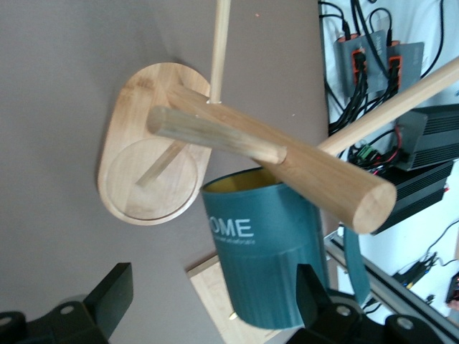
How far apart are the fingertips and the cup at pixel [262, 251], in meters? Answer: 0.033
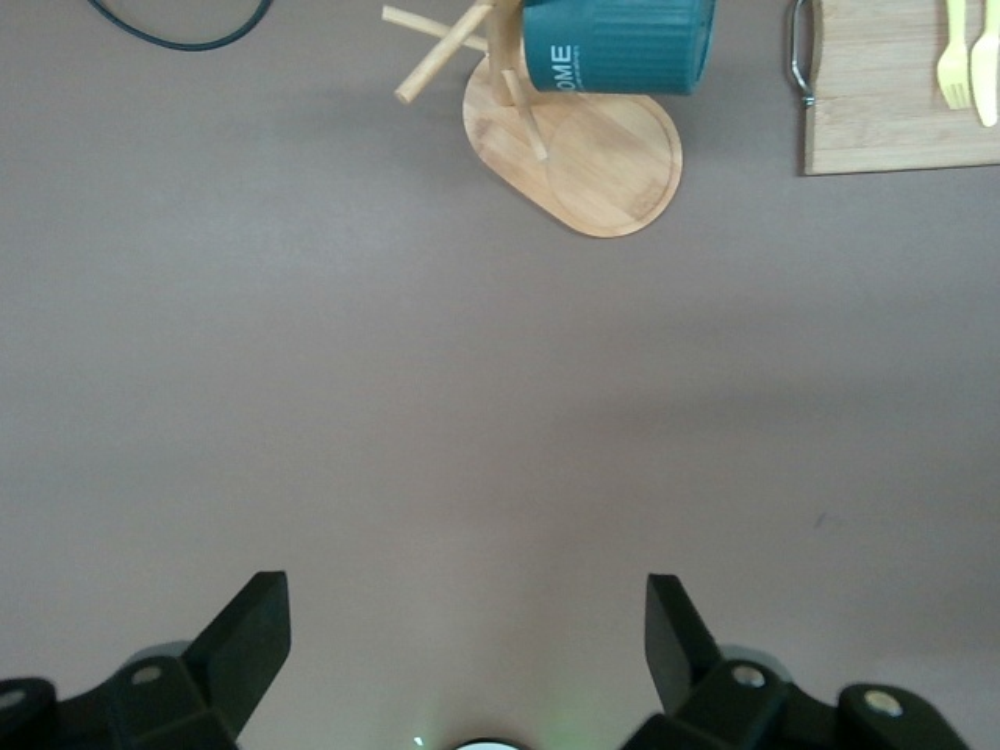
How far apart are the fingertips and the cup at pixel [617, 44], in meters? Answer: 0.312
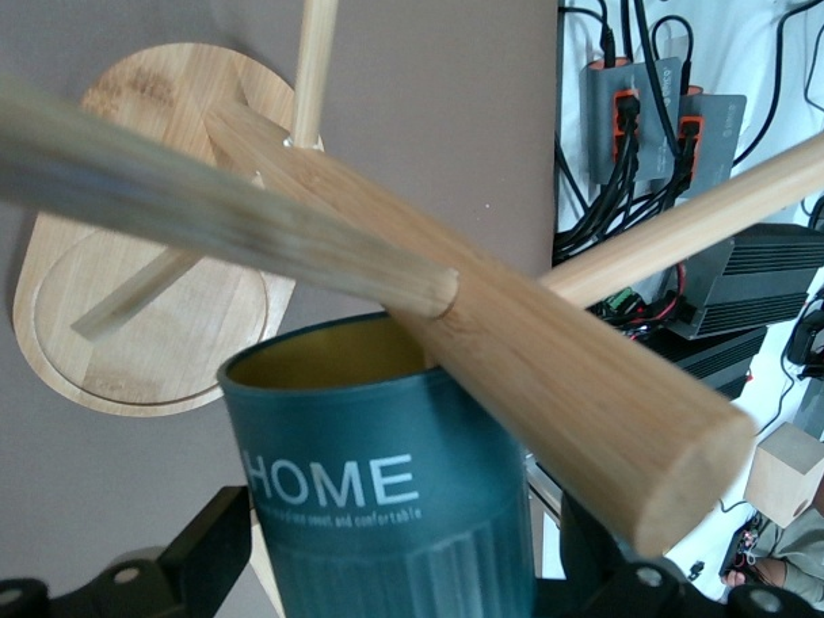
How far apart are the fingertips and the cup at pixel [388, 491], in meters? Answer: 0.065
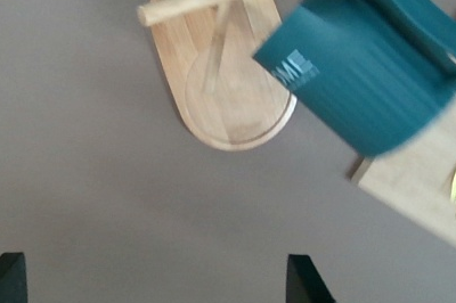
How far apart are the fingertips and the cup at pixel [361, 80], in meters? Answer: 0.151
